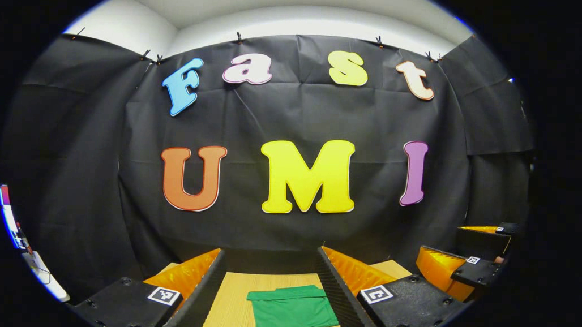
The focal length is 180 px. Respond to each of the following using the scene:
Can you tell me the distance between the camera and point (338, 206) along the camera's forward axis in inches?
24.27

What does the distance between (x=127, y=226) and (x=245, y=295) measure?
2.093 feet

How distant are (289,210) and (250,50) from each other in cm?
83.2

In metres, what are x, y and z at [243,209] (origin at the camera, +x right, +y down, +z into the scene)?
(-0.165, 0.181, 0.600)

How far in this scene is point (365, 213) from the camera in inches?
24.73

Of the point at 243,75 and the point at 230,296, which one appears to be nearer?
the point at 230,296

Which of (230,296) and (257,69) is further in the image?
(257,69)

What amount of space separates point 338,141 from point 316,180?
0.594 ft

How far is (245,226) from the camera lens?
0.592 m

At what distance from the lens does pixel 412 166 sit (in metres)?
0.650

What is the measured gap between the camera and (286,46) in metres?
0.692

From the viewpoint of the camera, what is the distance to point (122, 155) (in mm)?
579

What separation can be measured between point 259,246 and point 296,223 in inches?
6.74

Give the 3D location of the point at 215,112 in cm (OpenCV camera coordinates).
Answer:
(-29.6, -23.9, 65.5)

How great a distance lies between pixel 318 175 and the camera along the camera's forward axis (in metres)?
0.621

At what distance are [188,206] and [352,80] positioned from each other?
90.6 centimetres

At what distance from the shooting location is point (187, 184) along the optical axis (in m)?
0.607

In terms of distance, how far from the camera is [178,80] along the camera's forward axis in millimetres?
675

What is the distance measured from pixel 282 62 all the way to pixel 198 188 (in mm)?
697

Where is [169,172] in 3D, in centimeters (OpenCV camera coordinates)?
(-48.2, 3.4, 60.3)
